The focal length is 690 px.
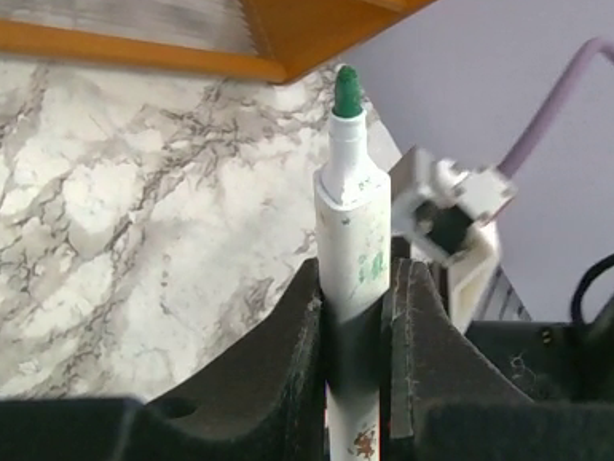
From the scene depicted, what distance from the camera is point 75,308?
431mm

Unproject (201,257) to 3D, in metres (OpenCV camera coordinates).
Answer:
(-0.074, 0.019, 0.517)

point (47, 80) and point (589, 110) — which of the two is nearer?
point (47, 80)

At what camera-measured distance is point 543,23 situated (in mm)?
696

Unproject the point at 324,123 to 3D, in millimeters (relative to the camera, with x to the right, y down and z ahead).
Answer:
(20, -108, 694)

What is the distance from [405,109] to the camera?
81.9 cm

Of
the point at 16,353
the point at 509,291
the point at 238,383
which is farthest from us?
the point at 509,291

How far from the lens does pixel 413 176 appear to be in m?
0.28

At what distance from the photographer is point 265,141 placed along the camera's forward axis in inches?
24.21

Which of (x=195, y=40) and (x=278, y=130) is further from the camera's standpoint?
(x=278, y=130)

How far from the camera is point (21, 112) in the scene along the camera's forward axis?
44.6cm

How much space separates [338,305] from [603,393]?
202mm

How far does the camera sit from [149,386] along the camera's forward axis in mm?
451

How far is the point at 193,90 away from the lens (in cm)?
56.8

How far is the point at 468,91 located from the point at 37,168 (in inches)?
19.47

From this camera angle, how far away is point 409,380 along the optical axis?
8.3 centimetres

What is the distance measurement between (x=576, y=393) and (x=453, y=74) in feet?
1.78

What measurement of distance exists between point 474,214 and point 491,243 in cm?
1.7

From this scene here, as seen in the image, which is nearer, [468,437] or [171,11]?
[468,437]

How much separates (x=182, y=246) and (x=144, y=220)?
34 mm

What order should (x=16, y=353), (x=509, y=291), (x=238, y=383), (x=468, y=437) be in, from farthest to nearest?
1. (x=509, y=291)
2. (x=16, y=353)
3. (x=238, y=383)
4. (x=468, y=437)

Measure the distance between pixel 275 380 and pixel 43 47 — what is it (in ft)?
1.36

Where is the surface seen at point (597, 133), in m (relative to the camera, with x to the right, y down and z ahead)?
(0.321, -0.107, 0.725)
